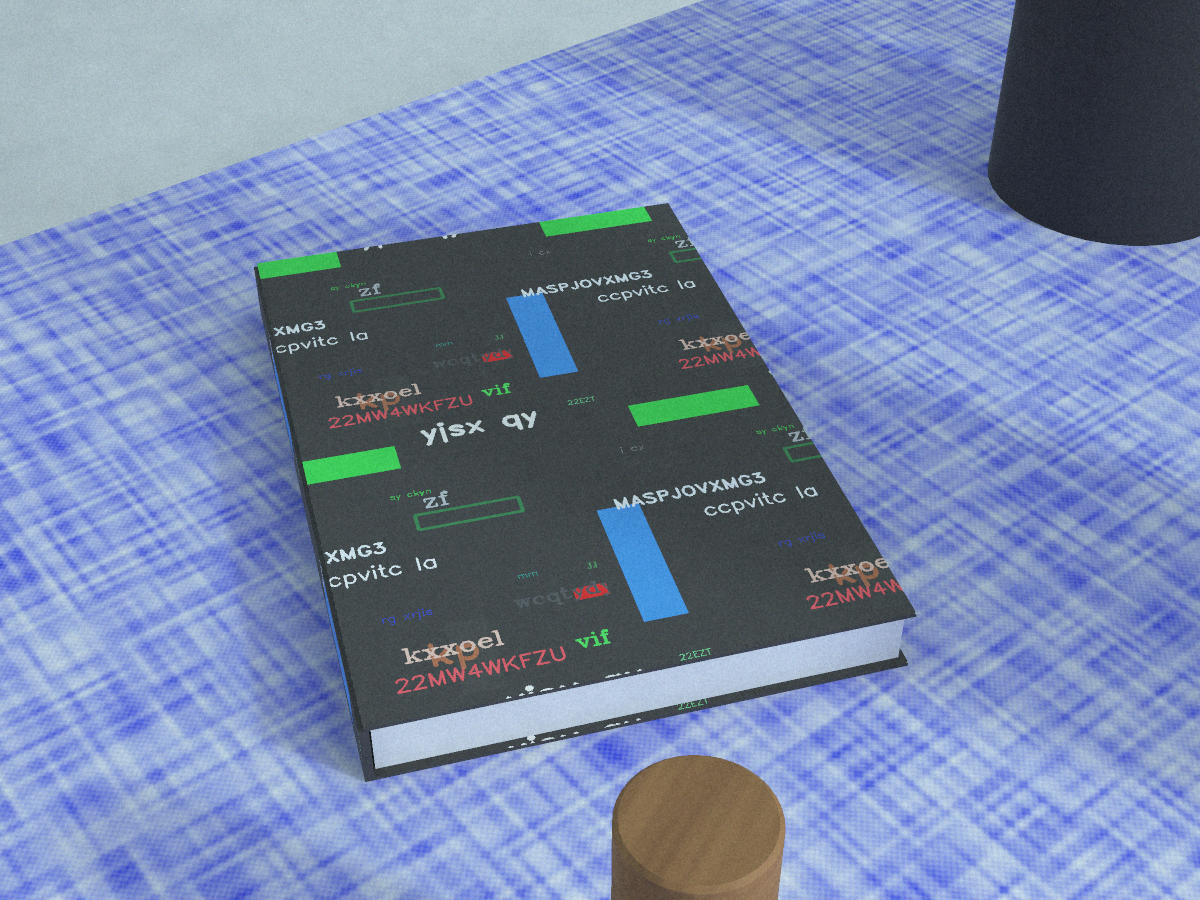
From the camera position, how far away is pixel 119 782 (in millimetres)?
337

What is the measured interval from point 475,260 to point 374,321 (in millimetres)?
38

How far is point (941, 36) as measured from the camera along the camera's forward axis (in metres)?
0.60

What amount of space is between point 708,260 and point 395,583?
170 mm

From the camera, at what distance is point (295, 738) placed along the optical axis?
1.135 feet

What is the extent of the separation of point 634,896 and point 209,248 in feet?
0.99

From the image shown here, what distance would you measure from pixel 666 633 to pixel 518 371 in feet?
0.32

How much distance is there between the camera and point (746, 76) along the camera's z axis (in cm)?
57.6

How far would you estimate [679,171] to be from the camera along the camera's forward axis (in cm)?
52.6

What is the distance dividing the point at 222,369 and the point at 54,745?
0.427 ft

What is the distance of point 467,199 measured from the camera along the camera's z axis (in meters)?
0.51

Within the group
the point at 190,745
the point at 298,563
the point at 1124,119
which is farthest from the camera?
the point at 1124,119

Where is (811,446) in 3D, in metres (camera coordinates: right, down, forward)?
(0.050, -0.001, 0.395)

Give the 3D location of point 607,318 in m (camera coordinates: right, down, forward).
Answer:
(0.002, -0.034, 0.436)

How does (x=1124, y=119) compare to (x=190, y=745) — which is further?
(x=1124, y=119)

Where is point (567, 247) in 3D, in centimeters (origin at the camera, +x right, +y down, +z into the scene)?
(-0.9, -5.6, 46.2)

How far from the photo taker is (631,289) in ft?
1.46

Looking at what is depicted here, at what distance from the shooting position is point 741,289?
1.558 ft

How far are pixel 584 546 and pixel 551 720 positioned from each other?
42 millimetres

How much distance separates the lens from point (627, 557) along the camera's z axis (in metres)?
0.36

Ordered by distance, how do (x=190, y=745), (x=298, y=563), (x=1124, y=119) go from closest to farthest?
(x=190, y=745)
(x=298, y=563)
(x=1124, y=119)

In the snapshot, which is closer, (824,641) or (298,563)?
(824,641)
